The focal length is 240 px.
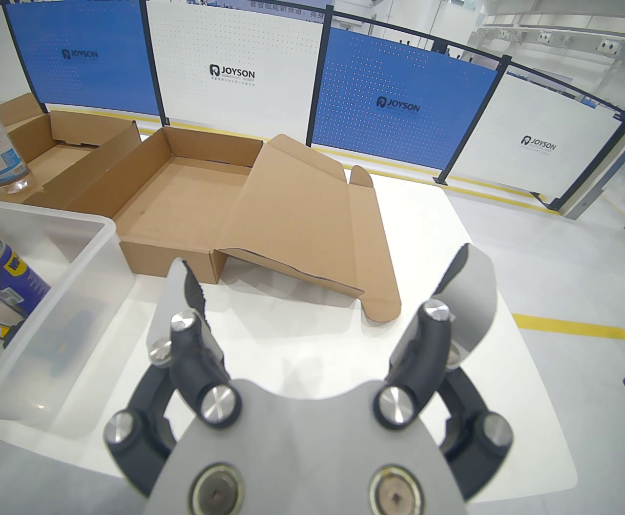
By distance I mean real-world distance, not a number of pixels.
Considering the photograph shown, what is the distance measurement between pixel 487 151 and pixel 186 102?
2968 millimetres

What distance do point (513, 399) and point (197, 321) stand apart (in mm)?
383

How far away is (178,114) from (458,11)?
292.9 centimetres

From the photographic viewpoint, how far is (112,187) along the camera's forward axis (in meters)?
0.358

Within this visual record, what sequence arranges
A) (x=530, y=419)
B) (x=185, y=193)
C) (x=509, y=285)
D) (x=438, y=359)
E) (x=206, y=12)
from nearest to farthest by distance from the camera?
(x=438, y=359), (x=530, y=419), (x=185, y=193), (x=509, y=285), (x=206, y=12)

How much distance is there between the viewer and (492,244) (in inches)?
70.60

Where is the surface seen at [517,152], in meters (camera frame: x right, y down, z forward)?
(2.006, -0.929, 2.181)

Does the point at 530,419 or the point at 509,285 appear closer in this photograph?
the point at 530,419

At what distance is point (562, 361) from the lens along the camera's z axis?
116.3 cm

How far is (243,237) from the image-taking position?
29.7cm

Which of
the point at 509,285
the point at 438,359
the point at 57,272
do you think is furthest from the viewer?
the point at 509,285

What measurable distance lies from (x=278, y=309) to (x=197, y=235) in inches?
7.15

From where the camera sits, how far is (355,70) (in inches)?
74.65

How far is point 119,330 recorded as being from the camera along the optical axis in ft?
0.840

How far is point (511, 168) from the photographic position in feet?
7.548

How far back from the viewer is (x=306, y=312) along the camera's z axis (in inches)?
12.24

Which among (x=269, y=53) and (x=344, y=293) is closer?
(x=344, y=293)

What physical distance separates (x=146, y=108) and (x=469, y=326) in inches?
122.41

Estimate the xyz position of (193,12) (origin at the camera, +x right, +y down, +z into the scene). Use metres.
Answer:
(-0.936, -1.853, 1.686)

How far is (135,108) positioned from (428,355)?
3180mm

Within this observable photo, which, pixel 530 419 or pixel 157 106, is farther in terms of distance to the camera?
pixel 157 106

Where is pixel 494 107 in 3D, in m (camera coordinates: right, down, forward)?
(1.593, -1.232, 1.943)

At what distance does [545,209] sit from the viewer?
2.389 meters
